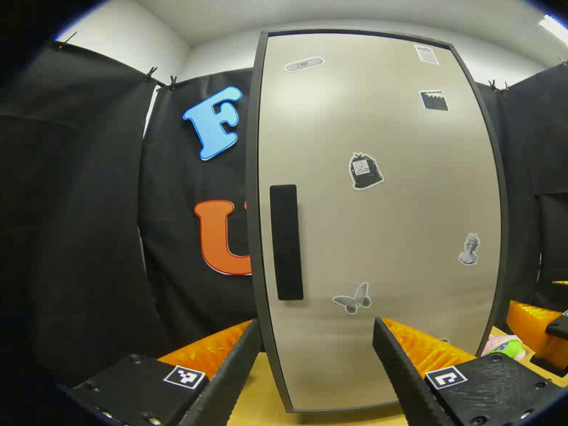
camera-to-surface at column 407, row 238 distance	0.247 m
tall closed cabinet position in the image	column 379, row 233
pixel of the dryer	Can't see any dryer
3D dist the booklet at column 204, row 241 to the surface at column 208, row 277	Not visible
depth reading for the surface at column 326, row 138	0.270 m
